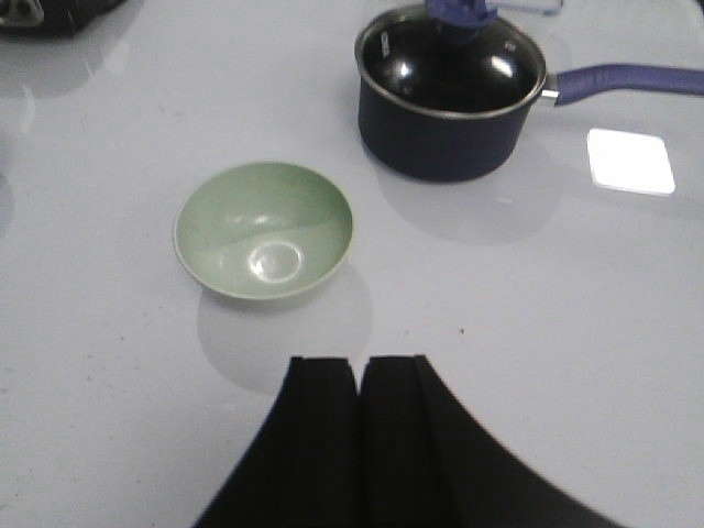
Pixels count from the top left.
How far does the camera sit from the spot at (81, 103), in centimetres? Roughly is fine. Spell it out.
Fifty-six centimetres
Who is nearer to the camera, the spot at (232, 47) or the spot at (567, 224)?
The spot at (567, 224)
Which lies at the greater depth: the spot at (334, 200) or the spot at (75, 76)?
The spot at (75, 76)
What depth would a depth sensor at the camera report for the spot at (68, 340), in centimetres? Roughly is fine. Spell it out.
Forty centimetres
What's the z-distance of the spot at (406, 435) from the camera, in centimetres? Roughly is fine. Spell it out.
Nine centimetres
